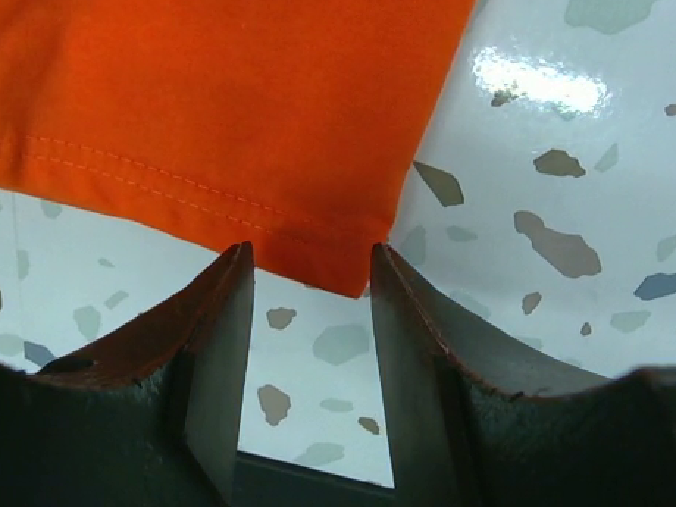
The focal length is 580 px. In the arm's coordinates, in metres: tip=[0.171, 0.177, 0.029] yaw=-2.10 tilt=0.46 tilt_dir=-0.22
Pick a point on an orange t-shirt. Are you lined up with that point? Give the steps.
Orange t-shirt: at (188, 33)
Spot straight below the gripper: (317, 234)
Gap right in the picture ~ -0.032 m
Gap up in the picture ~ 0.054 m
Picture right, in the arm's axes = (cos(yaw), sin(yaw)) = (cos(-2.10), sin(-2.10)) = (-0.505, -0.863)
Picture up, in the arm's axes = (-sin(yaw), cos(yaw)) = (0.863, -0.505)
Move = gap right * picture right + gap up * picture up = -0.032 * (-0.505, -0.863) + 0.054 * (0.863, -0.505) = (0.063, 0.000) m
Goal = tip + move = (0.171, 0.177) + (0.063, 0.000) = (0.234, 0.177) m
Length of the move = sqrt(0.063**2 + 0.000**2) = 0.063 m
Lined up (within 0.02 m)? 0.063 >= 0.02, so no
